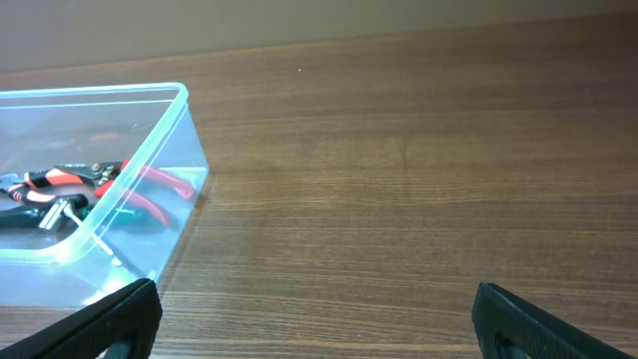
Along the camera's viewing axis, the surface at <109, 268> is 0.23 meters out.
From the viewpoint of this photo, the surface at <51, 321> is 0.25 meters away.
Checking the surface at <560, 184> against the surface at <62, 191>, the one with less depth is the surface at <560, 184>.
The surface at <193, 281> lies at roughly 0.26 meters from the camera.
The surface at <17, 206> appears at a camera distance of 0.35 meters.
distance from the surface at <324, 156> to the surface at <193, 281> is roughly 0.18 meters
The estimated distance from the surface at <560, 184> to the surface at <51, 321> is 0.44 meters.
